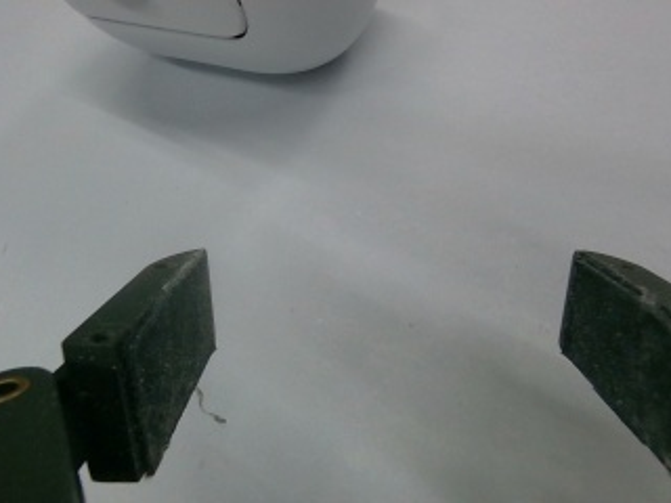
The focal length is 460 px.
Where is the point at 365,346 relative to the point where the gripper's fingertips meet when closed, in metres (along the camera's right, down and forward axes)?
(-0.004, 0.021, 0.019)

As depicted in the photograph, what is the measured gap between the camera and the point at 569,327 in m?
0.091

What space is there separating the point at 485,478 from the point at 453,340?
3.5 cm

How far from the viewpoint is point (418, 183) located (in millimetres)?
153

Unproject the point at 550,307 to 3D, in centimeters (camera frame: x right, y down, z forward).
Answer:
(6.0, 1.6, 12.5)

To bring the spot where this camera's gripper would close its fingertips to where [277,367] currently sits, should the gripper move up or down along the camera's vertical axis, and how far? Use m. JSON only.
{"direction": "down", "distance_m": 0.027}

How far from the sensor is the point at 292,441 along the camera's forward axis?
0.123 meters

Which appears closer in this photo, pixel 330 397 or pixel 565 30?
pixel 330 397

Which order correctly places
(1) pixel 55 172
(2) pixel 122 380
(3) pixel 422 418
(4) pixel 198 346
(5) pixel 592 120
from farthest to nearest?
(1) pixel 55 172
(5) pixel 592 120
(3) pixel 422 418
(4) pixel 198 346
(2) pixel 122 380

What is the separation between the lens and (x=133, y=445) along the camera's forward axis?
0.068 meters

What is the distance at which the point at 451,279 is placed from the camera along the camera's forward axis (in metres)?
0.135

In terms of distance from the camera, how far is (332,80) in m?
0.185

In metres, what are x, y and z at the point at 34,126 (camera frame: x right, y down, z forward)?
(-0.138, -0.057, 0.212)

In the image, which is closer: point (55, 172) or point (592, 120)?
point (592, 120)

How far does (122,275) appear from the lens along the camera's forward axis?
0.161 meters

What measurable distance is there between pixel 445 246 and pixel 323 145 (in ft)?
0.201

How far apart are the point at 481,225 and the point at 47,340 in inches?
5.81

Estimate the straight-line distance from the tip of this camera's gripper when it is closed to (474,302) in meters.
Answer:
0.034

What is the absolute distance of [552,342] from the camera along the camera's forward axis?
120mm

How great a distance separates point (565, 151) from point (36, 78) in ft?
0.802

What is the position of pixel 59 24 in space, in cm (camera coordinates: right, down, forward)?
(-14.8, -12.2, 24.8)

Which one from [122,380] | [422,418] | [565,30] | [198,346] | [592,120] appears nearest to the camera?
[122,380]

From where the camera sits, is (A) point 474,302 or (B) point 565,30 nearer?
(A) point 474,302

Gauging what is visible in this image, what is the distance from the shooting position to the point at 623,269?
80 millimetres

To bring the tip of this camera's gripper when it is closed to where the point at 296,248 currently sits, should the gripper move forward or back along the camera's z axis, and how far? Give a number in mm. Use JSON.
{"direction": "forward", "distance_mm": 39}

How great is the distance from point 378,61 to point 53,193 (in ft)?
0.469

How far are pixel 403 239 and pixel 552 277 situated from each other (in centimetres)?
4.5
